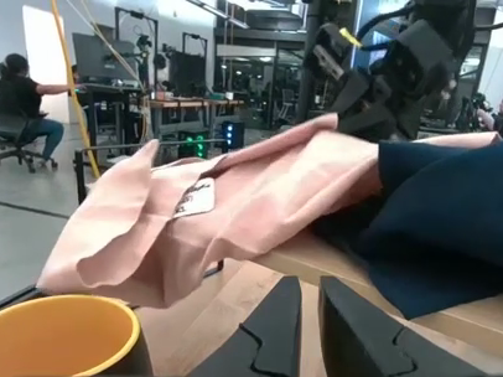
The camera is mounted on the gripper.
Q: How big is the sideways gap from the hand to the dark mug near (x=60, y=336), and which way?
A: left by 14.4 centimeters
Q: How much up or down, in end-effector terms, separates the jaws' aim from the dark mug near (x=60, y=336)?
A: down by 9.5 centimeters
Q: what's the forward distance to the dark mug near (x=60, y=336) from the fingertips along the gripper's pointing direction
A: 11.5 centimeters
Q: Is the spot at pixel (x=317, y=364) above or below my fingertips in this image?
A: below
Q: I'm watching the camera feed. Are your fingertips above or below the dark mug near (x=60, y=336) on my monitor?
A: above
